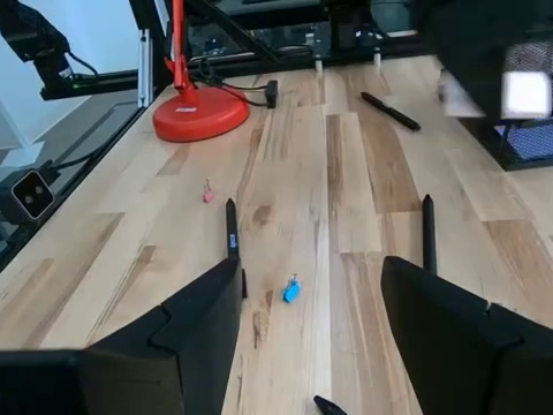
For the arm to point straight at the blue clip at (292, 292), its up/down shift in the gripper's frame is 4 inches down.
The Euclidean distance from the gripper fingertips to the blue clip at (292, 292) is 7 inches.
